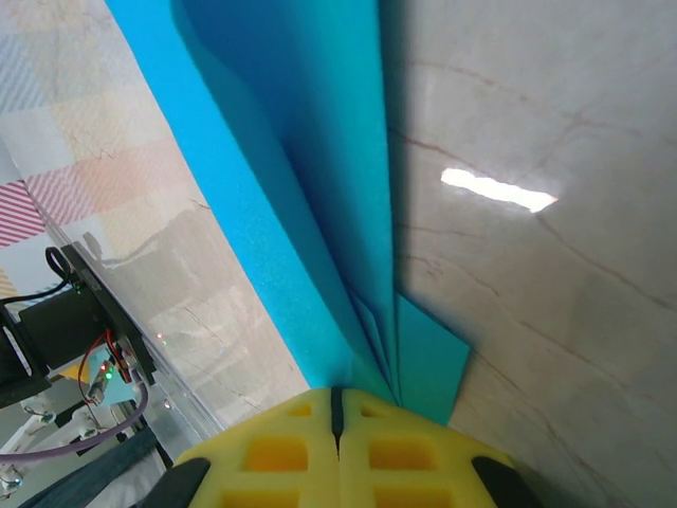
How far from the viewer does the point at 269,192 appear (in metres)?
0.07

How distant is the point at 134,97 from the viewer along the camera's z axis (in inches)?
4.38

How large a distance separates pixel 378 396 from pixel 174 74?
0.07 meters

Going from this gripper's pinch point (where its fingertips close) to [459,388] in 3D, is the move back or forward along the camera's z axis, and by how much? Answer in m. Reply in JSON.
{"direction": "back", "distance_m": 0.029}

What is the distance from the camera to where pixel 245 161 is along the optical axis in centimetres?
6.9

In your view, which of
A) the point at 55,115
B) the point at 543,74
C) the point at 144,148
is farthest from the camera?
the point at 55,115

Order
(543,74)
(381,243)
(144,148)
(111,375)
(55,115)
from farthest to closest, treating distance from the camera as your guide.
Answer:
(111,375) > (55,115) > (144,148) > (381,243) > (543,74)

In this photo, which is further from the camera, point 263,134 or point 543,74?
point 263,134

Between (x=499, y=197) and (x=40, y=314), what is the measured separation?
16.81 inches

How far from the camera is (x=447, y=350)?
2.39 inches

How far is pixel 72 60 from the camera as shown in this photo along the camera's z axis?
0.460ft

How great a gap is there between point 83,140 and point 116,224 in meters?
0.04

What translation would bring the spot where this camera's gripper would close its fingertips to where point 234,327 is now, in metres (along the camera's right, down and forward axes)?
(-0.034, -0.011, 0.044)

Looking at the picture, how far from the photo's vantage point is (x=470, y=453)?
6.3cm

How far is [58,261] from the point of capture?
17.15 inches

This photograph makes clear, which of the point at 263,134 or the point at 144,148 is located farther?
the point at 144,148

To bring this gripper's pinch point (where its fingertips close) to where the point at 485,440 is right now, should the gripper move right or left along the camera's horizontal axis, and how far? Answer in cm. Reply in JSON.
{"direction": "right", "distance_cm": 2.2}

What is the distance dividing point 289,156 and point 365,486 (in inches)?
1.96

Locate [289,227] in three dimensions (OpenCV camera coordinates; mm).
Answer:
(-7, -5, 71)

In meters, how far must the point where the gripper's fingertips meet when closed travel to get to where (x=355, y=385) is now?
0.01

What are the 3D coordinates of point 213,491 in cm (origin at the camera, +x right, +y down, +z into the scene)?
(-1.6, 3.2, 5.5)

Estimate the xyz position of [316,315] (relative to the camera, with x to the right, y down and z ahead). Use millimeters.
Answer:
(-3, 11, 77)

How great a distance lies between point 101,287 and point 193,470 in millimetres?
378

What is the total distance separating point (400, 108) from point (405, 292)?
27 millimetres

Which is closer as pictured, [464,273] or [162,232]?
[464,273]

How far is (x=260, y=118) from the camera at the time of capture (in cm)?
6.6

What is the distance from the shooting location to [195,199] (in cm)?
11.2
